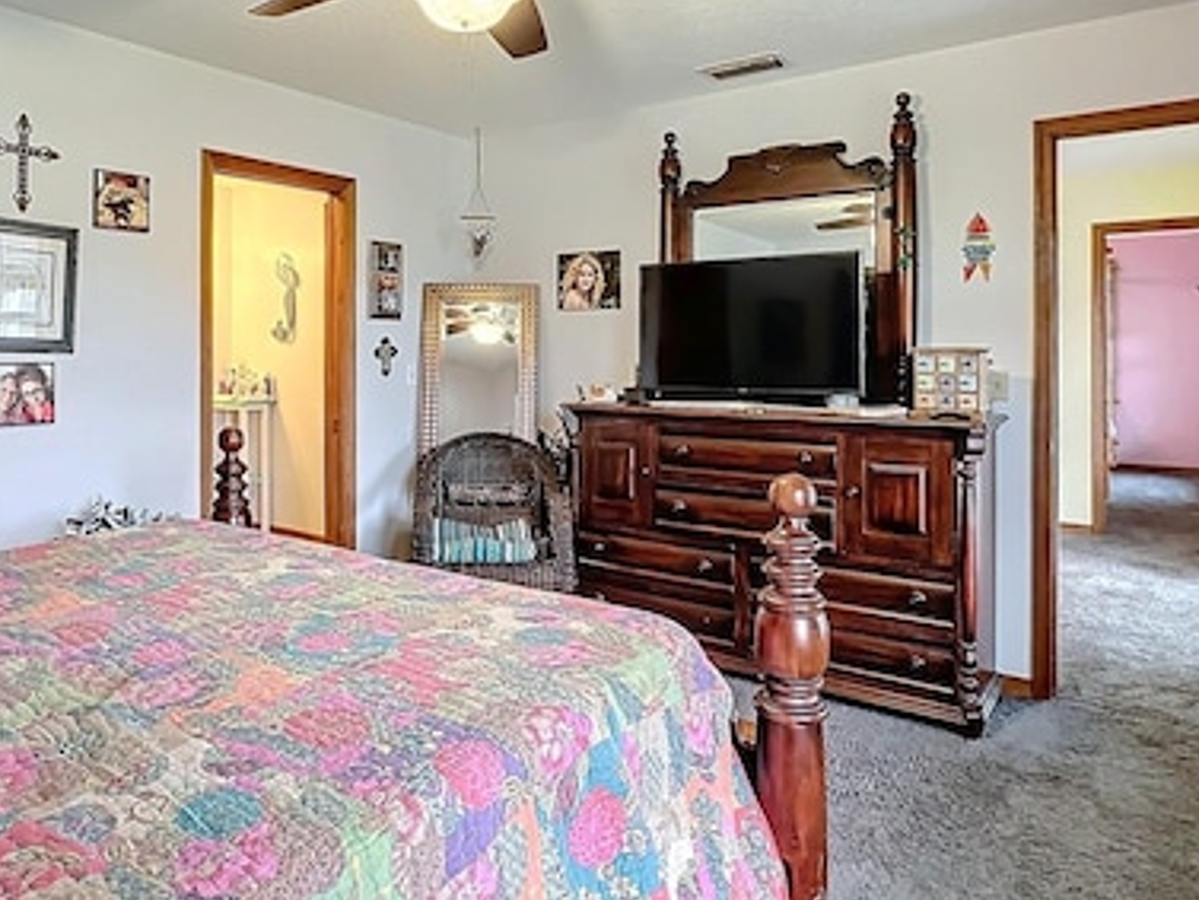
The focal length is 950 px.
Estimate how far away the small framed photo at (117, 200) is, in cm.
376.8
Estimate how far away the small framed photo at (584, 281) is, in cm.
493.2
